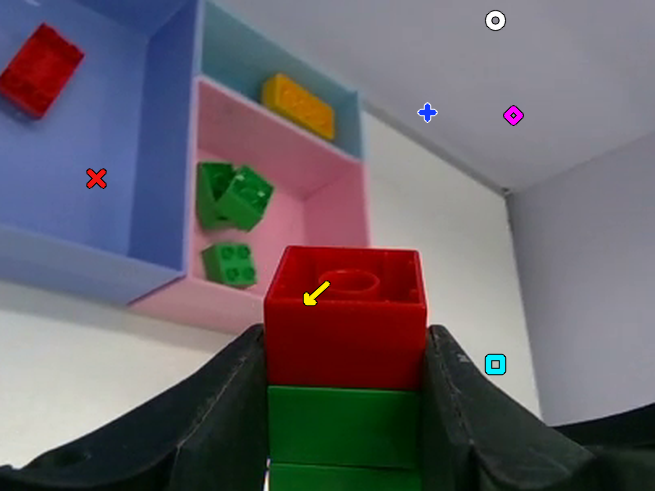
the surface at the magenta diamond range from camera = 31 inches
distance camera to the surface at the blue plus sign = 30 inches
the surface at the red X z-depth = 17 inches
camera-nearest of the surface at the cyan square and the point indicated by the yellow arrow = the point indicated by the yellow arrow
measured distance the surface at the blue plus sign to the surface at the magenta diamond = 4 inches
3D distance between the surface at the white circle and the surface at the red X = 17 inches
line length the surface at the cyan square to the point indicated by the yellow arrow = 26 inches
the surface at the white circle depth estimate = 25 inches
